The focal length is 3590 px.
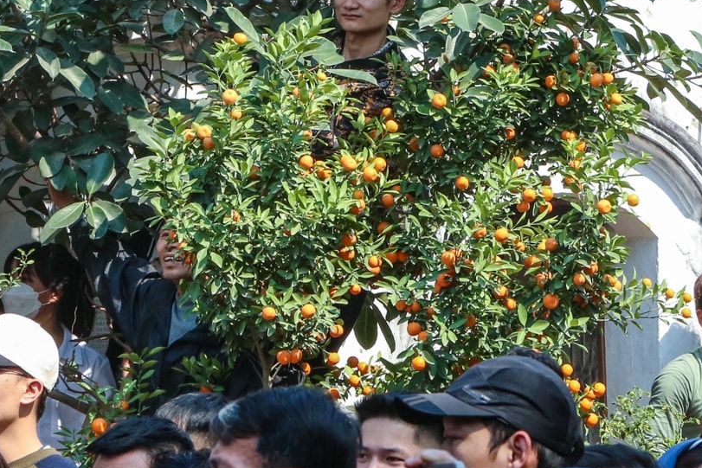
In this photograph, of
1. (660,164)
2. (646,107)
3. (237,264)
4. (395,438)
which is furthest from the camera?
(660,164)

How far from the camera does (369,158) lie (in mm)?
11365

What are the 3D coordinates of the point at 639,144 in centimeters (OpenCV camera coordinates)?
(138, -43, 1718)

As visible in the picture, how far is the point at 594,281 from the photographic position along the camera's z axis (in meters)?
11.8

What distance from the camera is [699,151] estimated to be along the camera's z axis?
17.1 metres

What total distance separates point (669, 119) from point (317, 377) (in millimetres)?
5939

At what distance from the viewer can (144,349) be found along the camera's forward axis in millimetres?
12280

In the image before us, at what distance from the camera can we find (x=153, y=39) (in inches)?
548

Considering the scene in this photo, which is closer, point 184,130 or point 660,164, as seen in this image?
point 184,130

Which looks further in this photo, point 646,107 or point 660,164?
point 660,164

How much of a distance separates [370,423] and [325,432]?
76 centimetres

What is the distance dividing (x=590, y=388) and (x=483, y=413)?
483 cm

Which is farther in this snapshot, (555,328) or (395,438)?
(555,328)

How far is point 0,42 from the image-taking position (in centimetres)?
1263

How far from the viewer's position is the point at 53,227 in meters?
12.6

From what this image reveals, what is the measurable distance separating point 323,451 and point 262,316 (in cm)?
347

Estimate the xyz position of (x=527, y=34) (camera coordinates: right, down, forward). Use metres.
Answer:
(0.61, -0.69, 12.43)

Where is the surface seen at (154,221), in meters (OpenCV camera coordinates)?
(-0.62, -0.04, 11.23)

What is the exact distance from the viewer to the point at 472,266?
11183 millimetres

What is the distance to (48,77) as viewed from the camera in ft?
45.3

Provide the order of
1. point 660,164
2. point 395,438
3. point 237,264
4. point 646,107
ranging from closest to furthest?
point 395,438, point 237,264, point 646,107, point 660,164

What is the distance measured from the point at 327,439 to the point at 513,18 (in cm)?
522

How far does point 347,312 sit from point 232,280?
3.91ft
